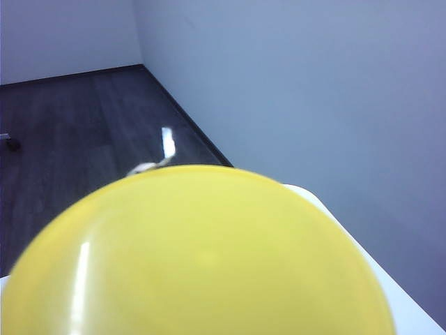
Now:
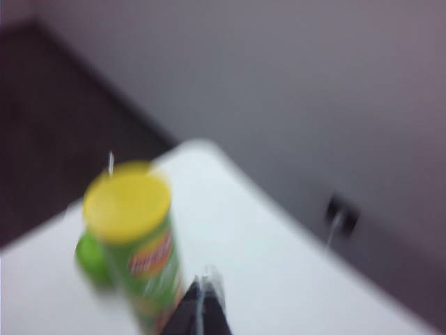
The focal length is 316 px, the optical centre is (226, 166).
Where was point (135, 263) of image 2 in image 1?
out of view
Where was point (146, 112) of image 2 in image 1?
[224, 152]
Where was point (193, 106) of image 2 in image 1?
[276, 148]
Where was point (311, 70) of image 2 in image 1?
out of view
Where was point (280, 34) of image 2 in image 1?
[415, 58]
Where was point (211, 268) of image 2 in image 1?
out of view
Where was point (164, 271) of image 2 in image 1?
out of view
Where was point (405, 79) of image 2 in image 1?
out of view
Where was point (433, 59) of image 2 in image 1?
out of view
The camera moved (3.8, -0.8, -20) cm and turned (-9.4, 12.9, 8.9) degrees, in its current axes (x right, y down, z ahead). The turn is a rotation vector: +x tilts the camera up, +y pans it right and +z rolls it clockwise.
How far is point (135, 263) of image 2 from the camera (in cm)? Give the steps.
In image 1: out of view, so can't triangulate
Estimated depth ≈ 26.4 cm
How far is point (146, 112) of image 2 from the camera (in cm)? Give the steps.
In image 1: (224, 152)
Lens distortion: small
With the camera's turn undone = (224, 152) rotated by (9.4, -12.9, -8.9) degrees = (144, 104)
Disparity in y = 104 − 112 = -8 px, too small to triangulate
Estimated depth ≈ 177.0 cm
